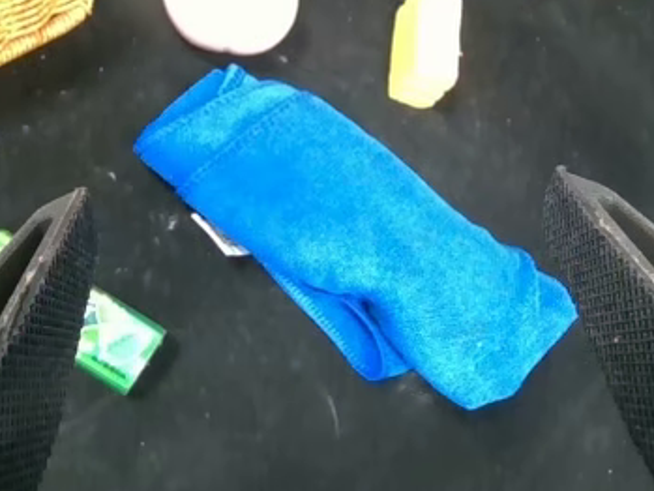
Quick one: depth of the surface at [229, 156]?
26.8 cm.
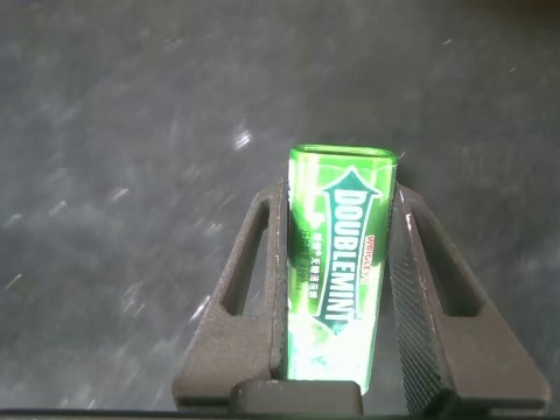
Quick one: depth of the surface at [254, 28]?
12.9 cm.
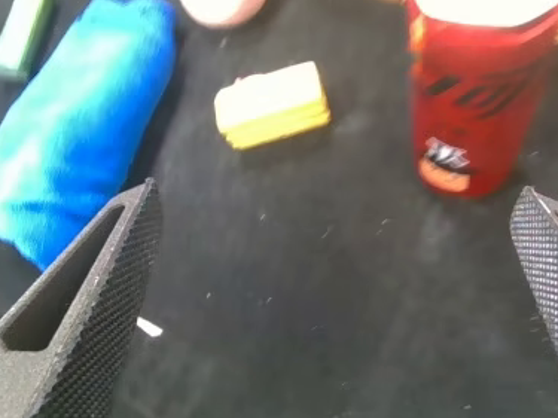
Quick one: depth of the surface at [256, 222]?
30.8 cm.
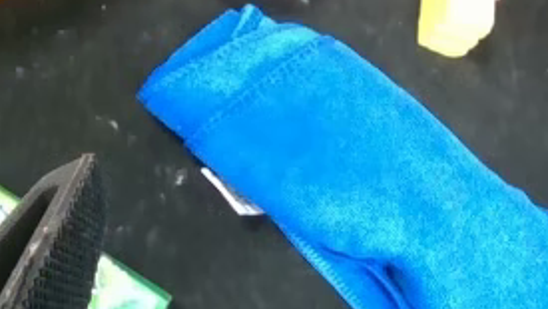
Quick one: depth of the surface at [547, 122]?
35.1 cm.
